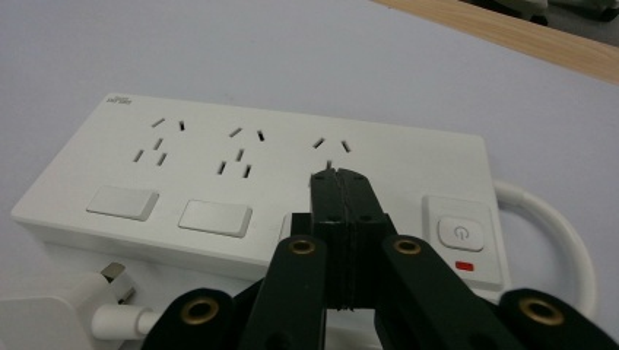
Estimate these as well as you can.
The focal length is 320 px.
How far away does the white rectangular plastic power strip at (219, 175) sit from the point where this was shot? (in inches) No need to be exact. ~6 inches.
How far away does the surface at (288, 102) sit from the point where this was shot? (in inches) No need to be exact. ~8 inches.
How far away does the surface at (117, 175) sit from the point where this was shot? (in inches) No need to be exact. ~6 inches.
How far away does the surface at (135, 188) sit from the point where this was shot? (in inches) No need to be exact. ~6 inches.
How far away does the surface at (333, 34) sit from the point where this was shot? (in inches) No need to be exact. ~10 inches.
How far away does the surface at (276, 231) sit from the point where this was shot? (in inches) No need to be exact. ~5 inches.
